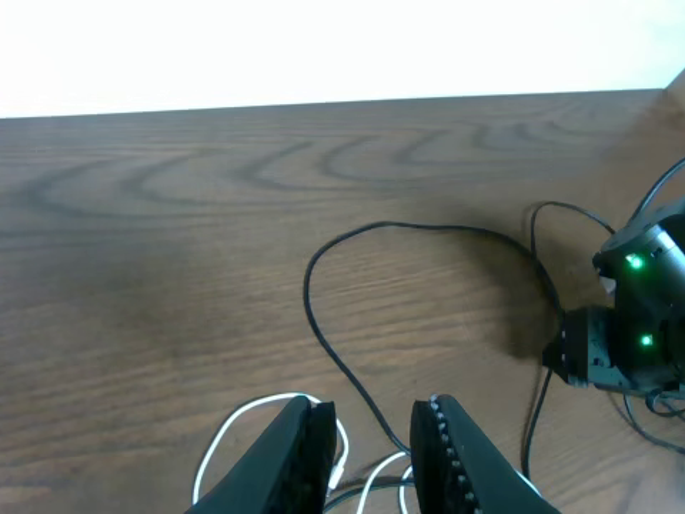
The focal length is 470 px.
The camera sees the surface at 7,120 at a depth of 18.5 inches.
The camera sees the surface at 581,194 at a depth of 25.3 inches.
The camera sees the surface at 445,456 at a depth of 2.9 inches.
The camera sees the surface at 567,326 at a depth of 15.7 inches.
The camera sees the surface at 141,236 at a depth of 17.3 inches.
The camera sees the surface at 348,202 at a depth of 20.7 inches.
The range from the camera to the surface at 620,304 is 14.3 inches.
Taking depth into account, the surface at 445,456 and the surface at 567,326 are 14.7 inches apart.
